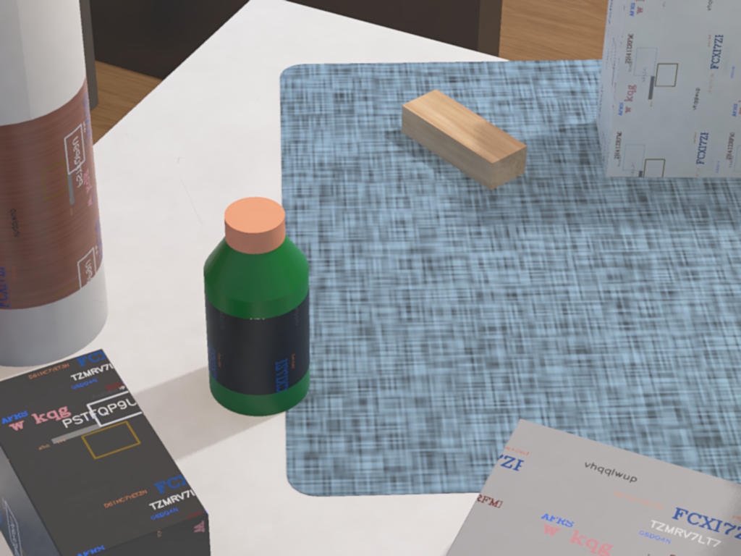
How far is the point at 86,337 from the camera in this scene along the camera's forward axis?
3.330ft

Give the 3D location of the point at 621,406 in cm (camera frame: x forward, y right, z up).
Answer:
(98.5, 13.2, -6.8)

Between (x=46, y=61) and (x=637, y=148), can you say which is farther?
(x=637, y=148)

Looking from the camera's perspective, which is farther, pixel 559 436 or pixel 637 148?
pixel 637 148

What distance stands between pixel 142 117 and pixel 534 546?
0.479 metres

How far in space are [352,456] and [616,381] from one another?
152mm

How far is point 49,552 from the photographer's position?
810 mm

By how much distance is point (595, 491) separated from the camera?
855 millimetres

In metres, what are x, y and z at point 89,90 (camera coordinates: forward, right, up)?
(2.477, -0.372, 0.248)

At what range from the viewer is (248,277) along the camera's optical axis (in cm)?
92.6

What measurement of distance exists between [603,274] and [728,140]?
0.129m

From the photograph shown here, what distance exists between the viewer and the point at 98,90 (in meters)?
2.542

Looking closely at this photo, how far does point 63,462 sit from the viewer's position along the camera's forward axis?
2.737 ft

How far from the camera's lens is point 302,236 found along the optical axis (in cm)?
109.7

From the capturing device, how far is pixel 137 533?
801mm

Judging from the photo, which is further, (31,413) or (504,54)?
(504,54)

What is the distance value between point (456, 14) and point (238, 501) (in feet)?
4.683
